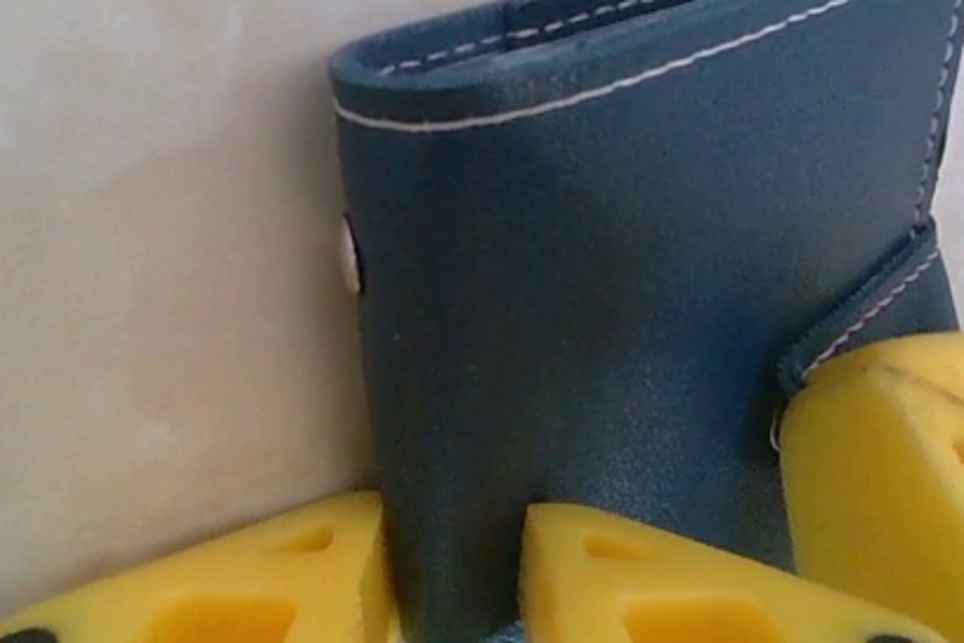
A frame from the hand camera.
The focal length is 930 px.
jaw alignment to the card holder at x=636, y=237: 1.5 centimetres to the right, then 3.4 centimetres up.
